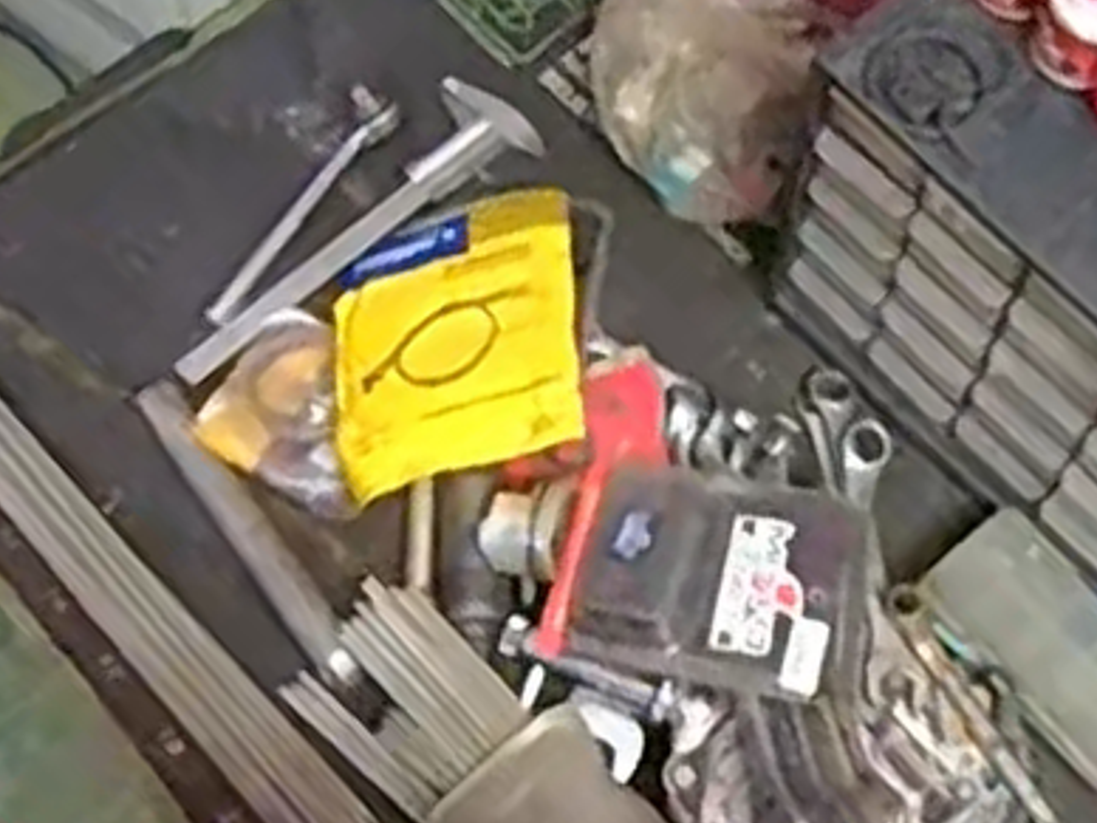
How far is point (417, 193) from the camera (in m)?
0.87
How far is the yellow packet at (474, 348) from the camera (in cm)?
82.0
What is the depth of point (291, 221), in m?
0.87
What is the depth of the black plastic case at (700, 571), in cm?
76.0
